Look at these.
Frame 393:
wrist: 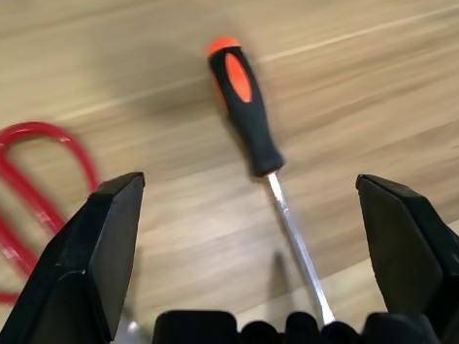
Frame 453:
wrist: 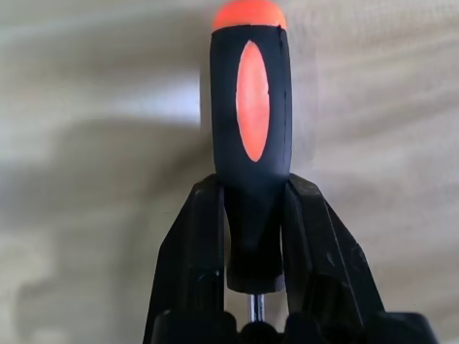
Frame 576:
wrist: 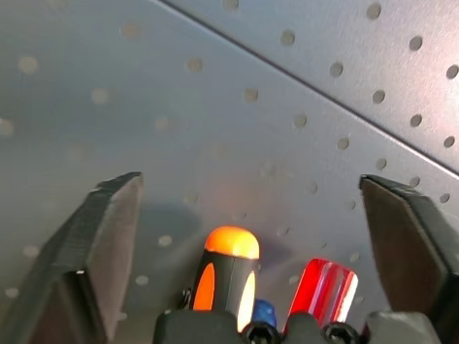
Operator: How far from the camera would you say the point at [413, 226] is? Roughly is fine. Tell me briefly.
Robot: The depth is 9 cm.
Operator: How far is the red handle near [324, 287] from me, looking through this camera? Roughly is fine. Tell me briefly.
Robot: That's 16 cm.
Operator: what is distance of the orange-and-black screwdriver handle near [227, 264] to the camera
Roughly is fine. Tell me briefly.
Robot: I'd estimate 16 cm.
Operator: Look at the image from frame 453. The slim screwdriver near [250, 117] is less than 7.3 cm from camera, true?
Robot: No.
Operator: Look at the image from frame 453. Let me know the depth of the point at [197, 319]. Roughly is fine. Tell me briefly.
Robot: Somewhere near 6 cm.
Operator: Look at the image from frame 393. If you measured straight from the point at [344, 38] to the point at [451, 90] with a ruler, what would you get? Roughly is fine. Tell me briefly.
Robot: It's about 8 cm.
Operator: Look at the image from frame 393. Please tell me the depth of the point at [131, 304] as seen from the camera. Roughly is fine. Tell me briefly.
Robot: Its depth is about 19 cm.
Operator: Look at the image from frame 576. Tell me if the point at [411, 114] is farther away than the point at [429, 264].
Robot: Yes.
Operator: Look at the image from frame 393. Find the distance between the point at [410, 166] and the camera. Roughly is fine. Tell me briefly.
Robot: I'd say 23 cm.
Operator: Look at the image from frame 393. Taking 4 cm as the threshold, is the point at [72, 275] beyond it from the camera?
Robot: Yes.
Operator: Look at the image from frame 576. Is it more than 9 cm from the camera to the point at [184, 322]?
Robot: No.
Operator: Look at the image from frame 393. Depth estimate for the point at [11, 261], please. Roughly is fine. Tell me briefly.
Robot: Close to 19 cm.
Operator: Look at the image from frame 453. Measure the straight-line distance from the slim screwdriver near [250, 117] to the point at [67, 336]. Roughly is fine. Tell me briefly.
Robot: Best guess: 9 cm.
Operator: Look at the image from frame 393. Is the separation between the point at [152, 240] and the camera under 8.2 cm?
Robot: No.
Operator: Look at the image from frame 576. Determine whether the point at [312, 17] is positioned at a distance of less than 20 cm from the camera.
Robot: Yes.
